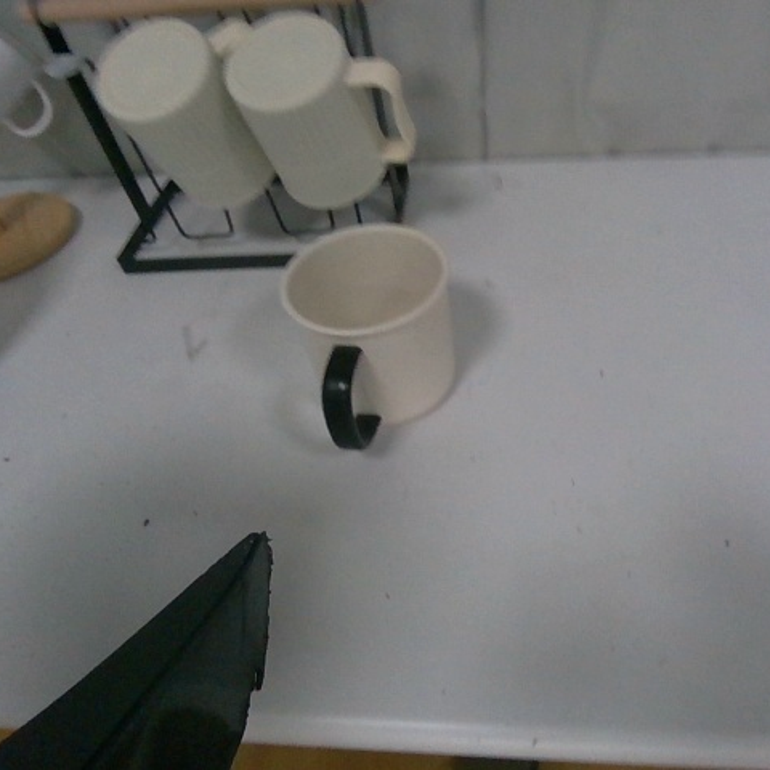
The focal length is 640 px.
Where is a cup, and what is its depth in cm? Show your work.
Position in the image: (363, 292)
Endpoints: (345, 230), (414, 418)
Apparent size = √((414 − 345)² + (418 − 230)²) = 200 px
Physical size ≈ 12.0 cm
Distance = focal length × physical size / apparent size = 640 × 12.0 / 200 = 38.4 cm
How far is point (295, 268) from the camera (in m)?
0.36
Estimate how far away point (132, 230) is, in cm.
56.7
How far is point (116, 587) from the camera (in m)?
0.34
